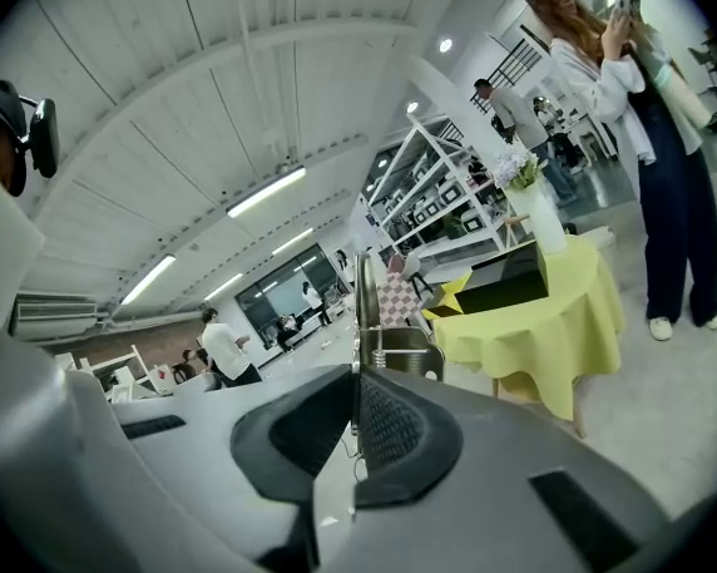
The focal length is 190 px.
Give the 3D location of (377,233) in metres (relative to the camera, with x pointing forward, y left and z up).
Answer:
(6.721, -0.713, 1.913)

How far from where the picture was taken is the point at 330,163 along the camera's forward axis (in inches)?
129.50

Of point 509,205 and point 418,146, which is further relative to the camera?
point 418,146

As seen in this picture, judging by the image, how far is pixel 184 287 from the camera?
155.34 inches

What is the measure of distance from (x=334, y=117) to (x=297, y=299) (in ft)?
16.51

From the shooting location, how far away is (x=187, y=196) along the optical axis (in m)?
1.82

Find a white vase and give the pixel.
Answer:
[542,218]

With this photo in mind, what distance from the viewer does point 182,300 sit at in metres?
4.06

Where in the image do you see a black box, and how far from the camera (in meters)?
[507,282], 0.460 meters

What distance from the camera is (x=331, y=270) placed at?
6.20m

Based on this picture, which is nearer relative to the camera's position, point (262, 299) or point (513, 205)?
point (513, 205)

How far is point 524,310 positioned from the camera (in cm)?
42.3

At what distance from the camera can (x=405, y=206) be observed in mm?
2972

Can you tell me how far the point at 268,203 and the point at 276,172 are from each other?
1.44m

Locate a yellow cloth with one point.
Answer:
[553, 322]

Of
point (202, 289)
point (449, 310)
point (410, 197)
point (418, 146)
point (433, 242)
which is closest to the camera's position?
point (449, 310)

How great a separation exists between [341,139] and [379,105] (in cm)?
86.3

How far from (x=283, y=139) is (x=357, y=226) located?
459.0 cm

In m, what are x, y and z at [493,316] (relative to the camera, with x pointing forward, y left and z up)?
(0.496, -0.398, -0.093)

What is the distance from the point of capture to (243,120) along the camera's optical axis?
4.682 ft
